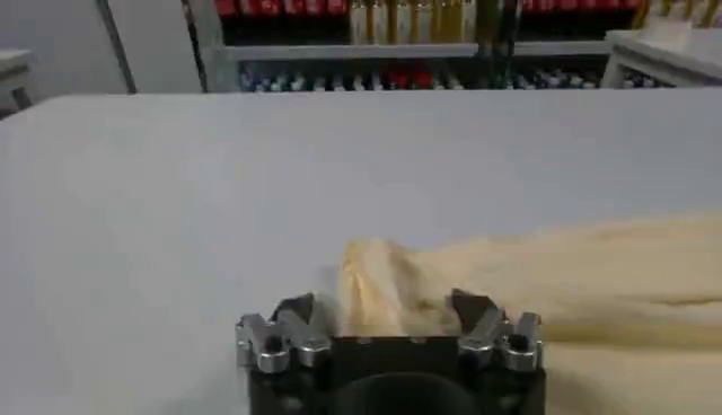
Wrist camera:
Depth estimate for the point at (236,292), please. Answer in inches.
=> 9in
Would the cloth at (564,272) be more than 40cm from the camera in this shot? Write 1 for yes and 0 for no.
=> 0
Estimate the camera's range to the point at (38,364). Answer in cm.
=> 20cm
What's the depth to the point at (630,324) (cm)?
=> 22cm
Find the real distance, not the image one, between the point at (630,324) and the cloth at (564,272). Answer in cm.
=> 5cm
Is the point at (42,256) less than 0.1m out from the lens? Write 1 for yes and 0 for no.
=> 0
